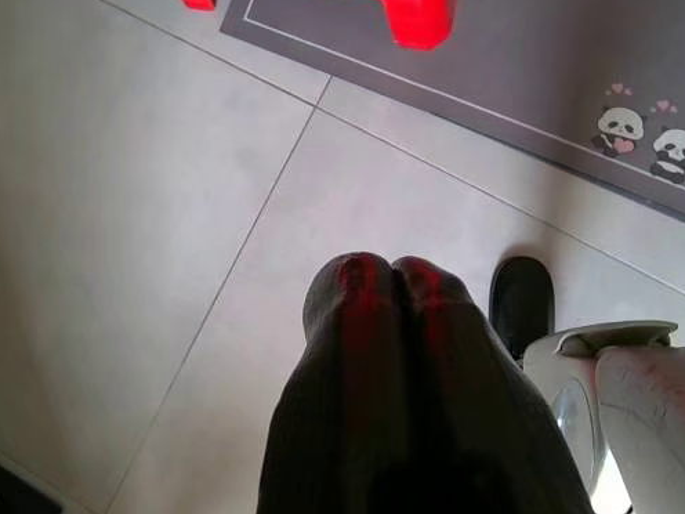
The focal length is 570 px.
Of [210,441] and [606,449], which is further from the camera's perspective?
[210,441]

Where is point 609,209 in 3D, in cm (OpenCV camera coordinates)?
(29.7, -5.3, 61.8)

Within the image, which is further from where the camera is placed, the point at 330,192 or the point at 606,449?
the point at 330,192

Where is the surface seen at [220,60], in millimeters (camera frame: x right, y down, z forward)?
(-152, -245, 697)

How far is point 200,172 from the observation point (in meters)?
0.707

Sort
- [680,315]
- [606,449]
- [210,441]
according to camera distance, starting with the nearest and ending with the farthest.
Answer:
1. [606,449]
2. [680,315]
3. [210,441]

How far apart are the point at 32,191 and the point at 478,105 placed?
0.622m

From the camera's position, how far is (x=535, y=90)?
62.6cm

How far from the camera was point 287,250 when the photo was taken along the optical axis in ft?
2.256

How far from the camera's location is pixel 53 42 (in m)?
0.790

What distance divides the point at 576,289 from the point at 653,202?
12.6 cm

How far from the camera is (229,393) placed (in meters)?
0.708

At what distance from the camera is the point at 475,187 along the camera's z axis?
0.642 meters

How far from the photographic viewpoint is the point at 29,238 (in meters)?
0.796

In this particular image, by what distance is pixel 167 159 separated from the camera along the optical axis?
71.7cm

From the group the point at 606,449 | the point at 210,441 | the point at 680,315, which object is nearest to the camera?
the point at 606,449

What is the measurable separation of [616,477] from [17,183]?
2.748 feet

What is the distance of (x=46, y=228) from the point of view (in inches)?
30.87

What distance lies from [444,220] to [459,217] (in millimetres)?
18

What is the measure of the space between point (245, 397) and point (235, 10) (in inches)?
18.91

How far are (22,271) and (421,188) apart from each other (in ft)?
1.878

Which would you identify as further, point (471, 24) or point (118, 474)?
point (118, 474)

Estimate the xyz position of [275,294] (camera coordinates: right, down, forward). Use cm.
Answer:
(-8.2, 4.6, 69.3)
